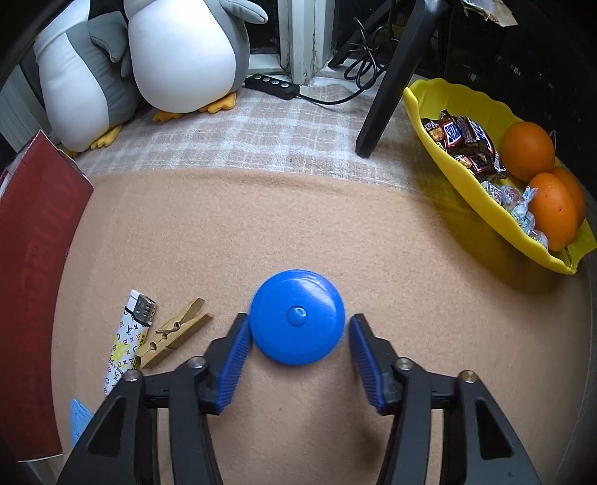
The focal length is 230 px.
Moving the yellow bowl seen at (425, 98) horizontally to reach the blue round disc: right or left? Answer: left
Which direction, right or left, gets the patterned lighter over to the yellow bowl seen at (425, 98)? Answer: right
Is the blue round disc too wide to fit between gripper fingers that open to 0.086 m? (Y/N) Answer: N
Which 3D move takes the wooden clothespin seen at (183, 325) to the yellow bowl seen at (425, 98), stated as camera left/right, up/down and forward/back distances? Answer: right 0.181 m, up 0.185 m, forward 0.036 m
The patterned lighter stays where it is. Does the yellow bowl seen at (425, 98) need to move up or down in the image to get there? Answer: down
